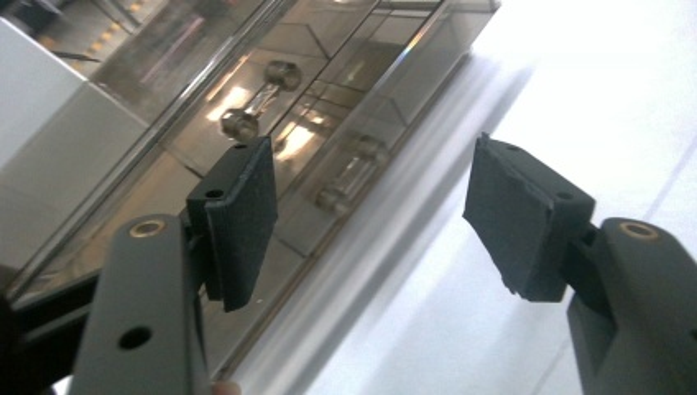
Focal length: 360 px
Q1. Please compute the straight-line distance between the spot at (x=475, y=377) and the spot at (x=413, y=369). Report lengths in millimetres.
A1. 24 millimetres

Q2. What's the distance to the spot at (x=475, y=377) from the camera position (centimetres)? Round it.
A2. 13 centimetres

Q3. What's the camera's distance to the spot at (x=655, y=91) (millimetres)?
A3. 152 millimetres

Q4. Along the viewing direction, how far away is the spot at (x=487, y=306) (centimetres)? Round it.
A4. 14 centimetres

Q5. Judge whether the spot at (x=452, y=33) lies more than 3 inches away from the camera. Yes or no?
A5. Yes

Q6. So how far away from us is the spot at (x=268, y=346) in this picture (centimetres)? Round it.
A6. 18 centimetres

